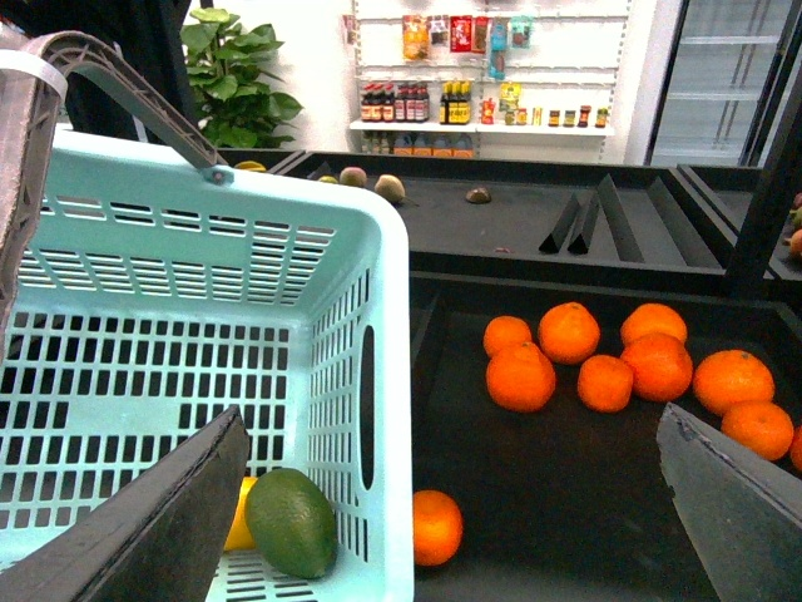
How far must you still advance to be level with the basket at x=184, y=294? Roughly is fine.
12 inches

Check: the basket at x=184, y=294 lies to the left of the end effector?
yes

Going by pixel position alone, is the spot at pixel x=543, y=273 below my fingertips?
no

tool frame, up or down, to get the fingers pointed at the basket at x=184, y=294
down

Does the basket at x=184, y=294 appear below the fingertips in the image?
no

